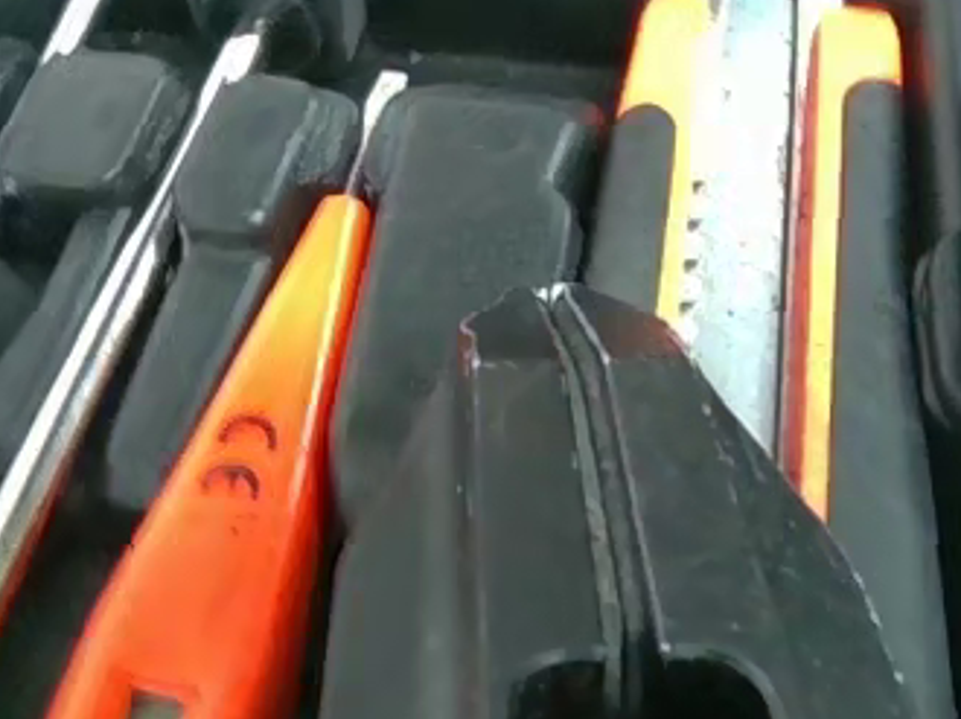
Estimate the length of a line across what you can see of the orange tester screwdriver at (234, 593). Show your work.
True size ≈ 1.7 cm
Edges: (130, 550), (308, 623)
Apparent size = √((308 - 130)² + (623 - 550)²) = 192 px
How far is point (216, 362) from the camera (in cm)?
11.3
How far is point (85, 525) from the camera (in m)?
0.11
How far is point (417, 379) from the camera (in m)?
0.10
